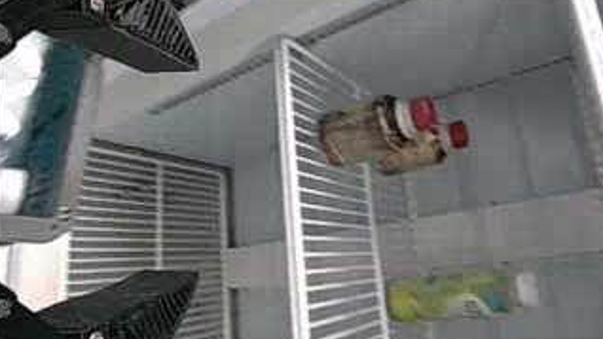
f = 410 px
From the image, estimate how long the bottle at [363, 131] really is.
A: 12.8 cm
B: 23.8 cm

A

How far should the jaws open to grab the bottle at [363, 131]?
A: 2.8 cm
B: 1.3 cm
C: 5.7 cm

C

How far off is the bottle at [363, 131] from whoever took this picture?
A: 22.8 cm
B: 43.7 cm

B

